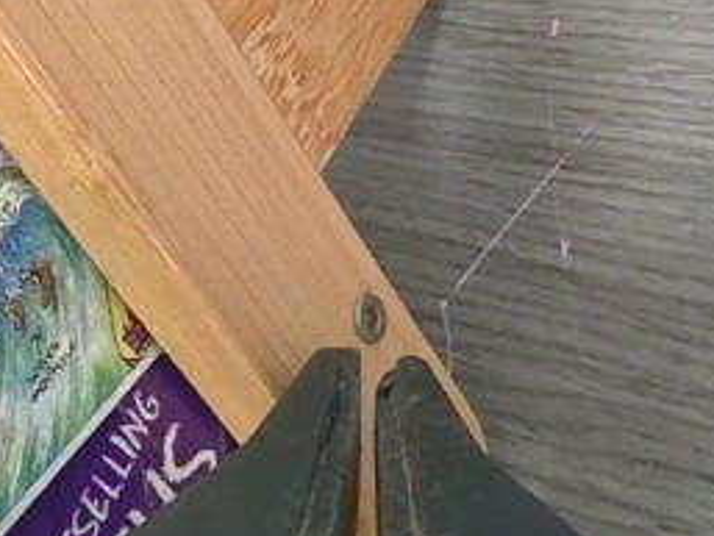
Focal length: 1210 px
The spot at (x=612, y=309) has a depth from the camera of 183mm.
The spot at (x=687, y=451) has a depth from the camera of 175mm.
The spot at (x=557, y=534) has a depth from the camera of 90mm.
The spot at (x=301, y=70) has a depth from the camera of 165mm.
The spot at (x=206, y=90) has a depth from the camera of 133mm.
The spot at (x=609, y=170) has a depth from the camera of 183mm.
